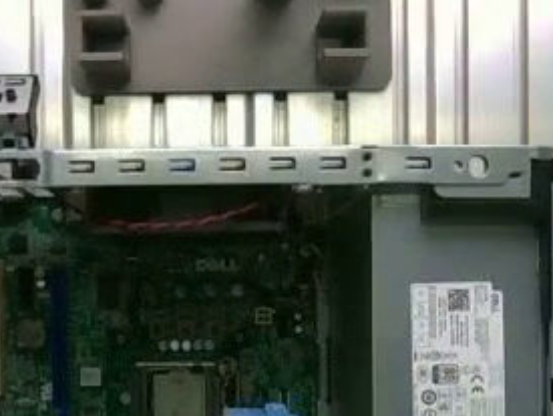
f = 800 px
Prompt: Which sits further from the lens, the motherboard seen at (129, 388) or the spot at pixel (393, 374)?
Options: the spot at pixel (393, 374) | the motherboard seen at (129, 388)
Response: the motherboard seen at (129, 388)

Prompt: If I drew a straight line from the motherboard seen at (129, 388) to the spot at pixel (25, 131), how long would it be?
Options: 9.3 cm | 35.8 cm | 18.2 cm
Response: 18.2 cm

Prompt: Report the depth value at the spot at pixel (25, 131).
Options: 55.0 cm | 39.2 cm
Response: 39.2 cm

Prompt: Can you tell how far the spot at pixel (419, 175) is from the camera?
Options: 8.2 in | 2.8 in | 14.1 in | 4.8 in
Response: 14.1 in

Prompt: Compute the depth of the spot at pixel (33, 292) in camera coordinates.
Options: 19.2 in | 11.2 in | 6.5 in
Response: 19.2 in

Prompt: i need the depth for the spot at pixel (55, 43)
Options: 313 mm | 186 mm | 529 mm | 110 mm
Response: 529 mm

